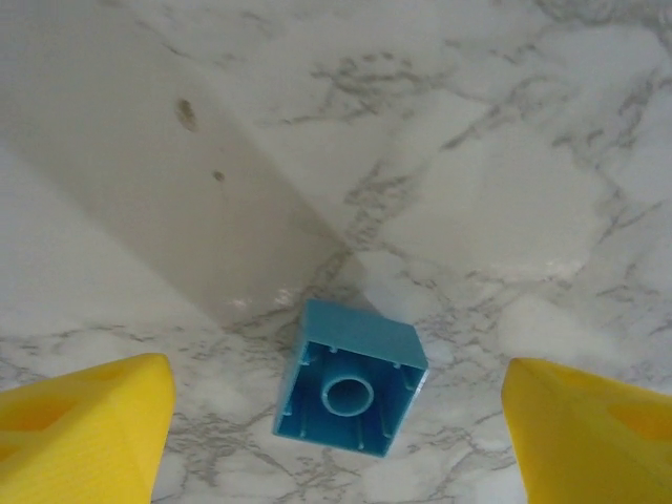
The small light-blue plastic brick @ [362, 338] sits four inches from the camera.
